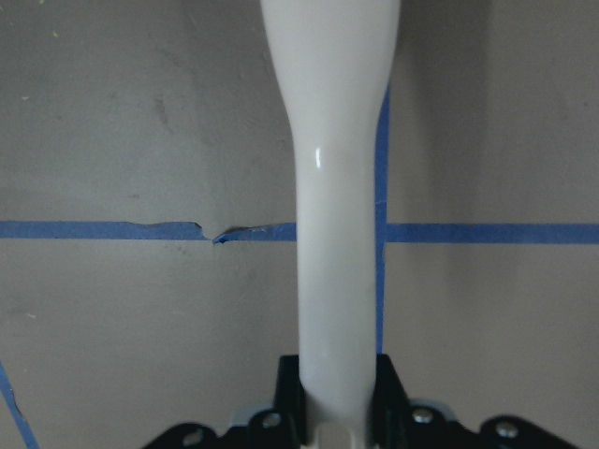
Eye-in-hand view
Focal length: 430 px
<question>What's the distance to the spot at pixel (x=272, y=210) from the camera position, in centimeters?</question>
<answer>It's 20.4 centimeters away.</answer>
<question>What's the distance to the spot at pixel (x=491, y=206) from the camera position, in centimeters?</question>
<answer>It's 18.9 centimeters away.</answer>
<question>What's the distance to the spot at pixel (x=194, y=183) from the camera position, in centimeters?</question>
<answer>It's 20.3 centimeters away.</answer>
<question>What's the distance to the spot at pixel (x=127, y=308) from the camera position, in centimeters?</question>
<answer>It's 24.2 centimeters away.</answer>
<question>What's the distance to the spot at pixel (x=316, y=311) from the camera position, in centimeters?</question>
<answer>It's 13.6 centimeters away.</answer>
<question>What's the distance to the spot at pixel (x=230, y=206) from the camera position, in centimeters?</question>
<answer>It's 20.6 centimeters away.</answer>
